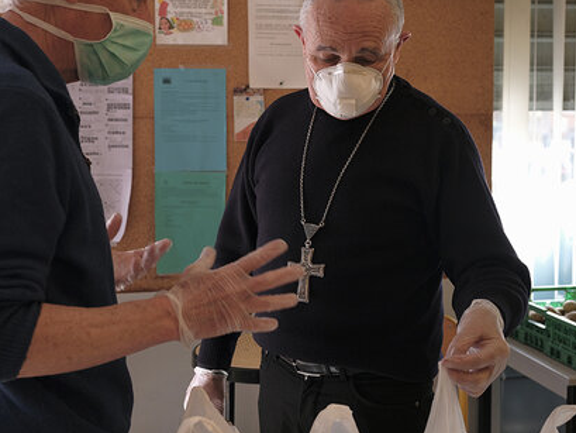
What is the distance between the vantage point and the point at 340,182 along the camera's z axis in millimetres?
1568

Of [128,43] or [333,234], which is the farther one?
[333,234]

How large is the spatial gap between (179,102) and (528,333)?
1419mm

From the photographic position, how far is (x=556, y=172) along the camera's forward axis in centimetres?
339

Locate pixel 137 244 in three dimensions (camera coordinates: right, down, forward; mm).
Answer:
(-537, 100, 2820)

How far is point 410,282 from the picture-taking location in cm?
152

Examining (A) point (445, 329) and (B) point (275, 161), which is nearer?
(B) point (275, 161)

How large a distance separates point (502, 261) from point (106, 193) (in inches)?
66.3

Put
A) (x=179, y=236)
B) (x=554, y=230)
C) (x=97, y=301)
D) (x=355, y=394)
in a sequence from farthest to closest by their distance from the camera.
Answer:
(x=554, y=230) → (x=179, y=236) → (x=355, y=394) → (x=97, y=301)

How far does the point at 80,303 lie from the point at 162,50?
190 cm

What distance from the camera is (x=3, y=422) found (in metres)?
0.97

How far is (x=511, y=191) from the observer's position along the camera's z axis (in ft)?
11.0

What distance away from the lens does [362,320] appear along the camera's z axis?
151 centimetres

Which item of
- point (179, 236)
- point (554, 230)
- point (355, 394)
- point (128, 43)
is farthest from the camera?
point (554, 230)

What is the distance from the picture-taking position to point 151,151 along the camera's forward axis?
280 centimetres

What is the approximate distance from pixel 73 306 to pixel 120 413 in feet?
0.74

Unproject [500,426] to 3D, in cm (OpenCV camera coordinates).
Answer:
(87, 86, 329)

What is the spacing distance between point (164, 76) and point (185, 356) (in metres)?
1.01

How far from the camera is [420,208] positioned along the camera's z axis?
1524 millimetres

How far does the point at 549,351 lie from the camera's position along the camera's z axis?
2560mm

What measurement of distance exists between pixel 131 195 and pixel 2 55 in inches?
73.3

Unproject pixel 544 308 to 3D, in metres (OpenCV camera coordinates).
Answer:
(0.88, 0.31, 2.78)

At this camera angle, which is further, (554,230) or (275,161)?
(554,230)
